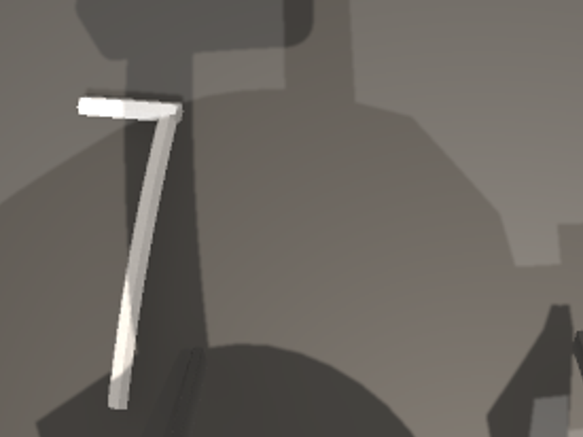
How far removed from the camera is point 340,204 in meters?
0.144

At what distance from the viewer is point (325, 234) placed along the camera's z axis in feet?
0.470

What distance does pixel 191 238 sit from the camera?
14.8 centimetres

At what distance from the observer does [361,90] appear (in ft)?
0.489

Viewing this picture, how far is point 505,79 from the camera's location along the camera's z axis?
145mm

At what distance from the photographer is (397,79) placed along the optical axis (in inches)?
5.84

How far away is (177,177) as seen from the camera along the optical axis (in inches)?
5.96

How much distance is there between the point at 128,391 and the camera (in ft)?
0.460

